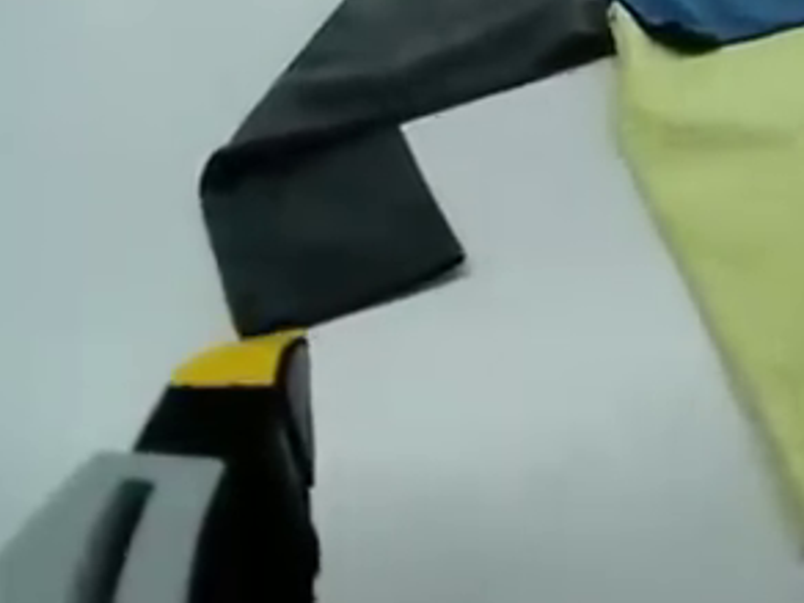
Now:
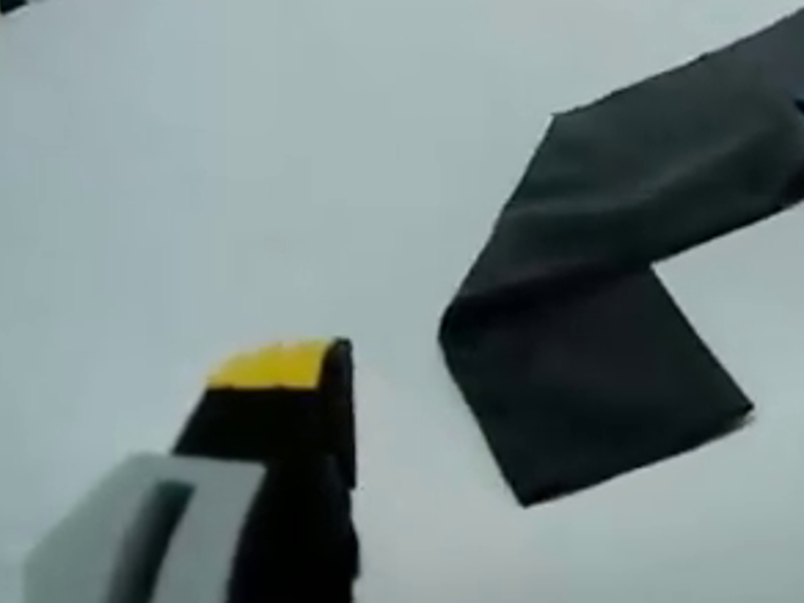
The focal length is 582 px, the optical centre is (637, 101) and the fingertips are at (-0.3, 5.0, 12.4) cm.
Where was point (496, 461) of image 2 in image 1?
[226, 297]
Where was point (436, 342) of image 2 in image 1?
[199, 192]
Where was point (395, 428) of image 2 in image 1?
[151, 268]
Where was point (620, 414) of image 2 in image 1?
[344, 259]
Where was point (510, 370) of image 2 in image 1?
[254, 216]
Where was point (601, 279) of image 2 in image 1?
[352, 137]
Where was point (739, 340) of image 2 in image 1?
[469, 197]
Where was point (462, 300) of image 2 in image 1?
[223, 152]
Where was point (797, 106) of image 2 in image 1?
out of view
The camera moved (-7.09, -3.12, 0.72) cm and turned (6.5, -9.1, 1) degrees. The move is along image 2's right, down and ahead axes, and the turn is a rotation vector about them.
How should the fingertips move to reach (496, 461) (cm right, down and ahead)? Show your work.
Same point in image 1: (226, 297)
Lens distortion: too large to triangulate
Estimated depth ≈ 16.8 cm
Right of the camera ≈ -4.8 cm
Down from the camera ≈ 12.4 cm
From the fingertips = (right, down, depth) - fingertips = (-4.8, 12.4, 16.8) - (-0.3, 5.0, 12.4) = (-4.5, 7.4, 4.4) cm
Between the fingers? no
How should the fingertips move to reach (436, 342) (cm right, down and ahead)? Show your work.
Same point in image 1: (199, 192)
Lens distortion: too large to triangulate
Estimated depth ≈ 21.0 cm
Right of the camera ≈ -8.1 cm
Down from the camera ≈ 9.7 cm
From the fingertips = (right, down, depth) - fingertips = (-8.1, 9.7, 21.0) - (-0.3, 5.0, 12.4) = (-7.8, 4.7, 8.6) cm
Between the fingers? no
